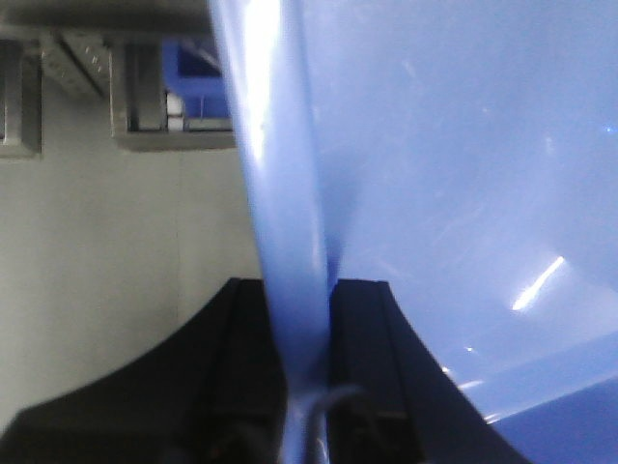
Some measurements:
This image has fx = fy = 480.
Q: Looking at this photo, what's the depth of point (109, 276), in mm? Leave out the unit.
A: 1015
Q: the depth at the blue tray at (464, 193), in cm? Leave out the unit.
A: 18.5
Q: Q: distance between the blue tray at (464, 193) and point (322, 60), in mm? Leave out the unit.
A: 76
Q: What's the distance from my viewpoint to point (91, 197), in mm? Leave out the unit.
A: 1004
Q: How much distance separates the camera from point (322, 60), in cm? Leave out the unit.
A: 15.6
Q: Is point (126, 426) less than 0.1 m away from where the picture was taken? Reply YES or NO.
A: YES.
